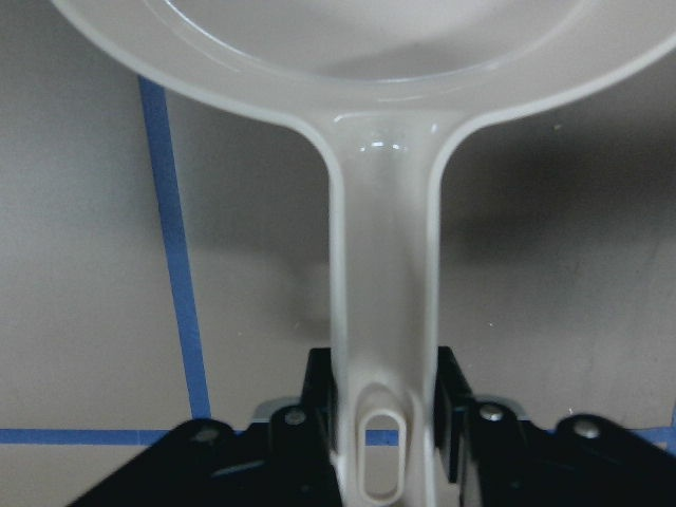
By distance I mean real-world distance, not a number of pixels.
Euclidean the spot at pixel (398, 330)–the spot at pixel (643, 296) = 13.6 cm
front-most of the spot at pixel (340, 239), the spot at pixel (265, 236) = the spot at pixel (340, 239)
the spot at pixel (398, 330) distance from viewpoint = 15.0 cm
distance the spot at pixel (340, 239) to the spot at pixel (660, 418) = 19.9 cm
